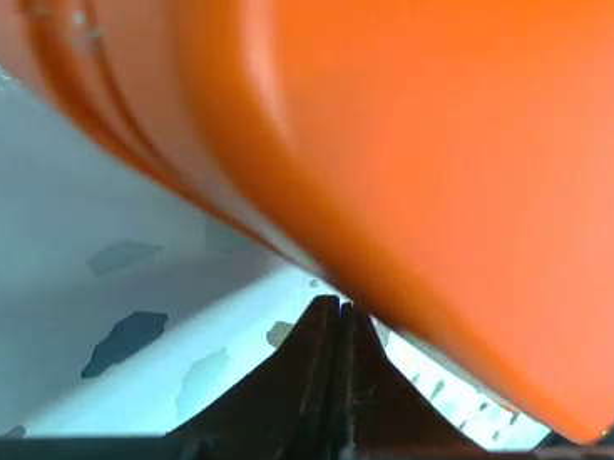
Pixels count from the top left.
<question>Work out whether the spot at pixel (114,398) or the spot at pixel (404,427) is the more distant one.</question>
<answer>the spot at pixel (114,398)</answer>
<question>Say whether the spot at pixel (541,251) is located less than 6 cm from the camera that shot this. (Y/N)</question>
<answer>N</answer>
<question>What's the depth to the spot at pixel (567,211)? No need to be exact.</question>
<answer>10 cm</answer>
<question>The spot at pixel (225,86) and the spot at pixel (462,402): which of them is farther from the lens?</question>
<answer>the spot at pixel (462,402)</answer>
